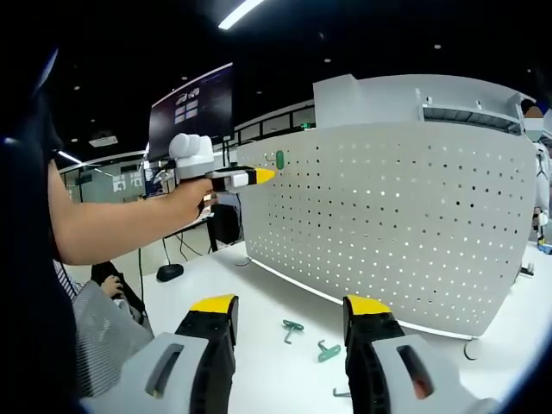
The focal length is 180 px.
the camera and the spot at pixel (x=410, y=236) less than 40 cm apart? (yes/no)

yes

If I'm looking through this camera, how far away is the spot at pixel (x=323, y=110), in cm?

271.4 cm

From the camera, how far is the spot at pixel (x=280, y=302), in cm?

39.1 cm

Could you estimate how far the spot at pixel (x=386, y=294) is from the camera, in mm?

286 mm

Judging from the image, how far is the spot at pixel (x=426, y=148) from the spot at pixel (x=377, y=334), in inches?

10.3 in

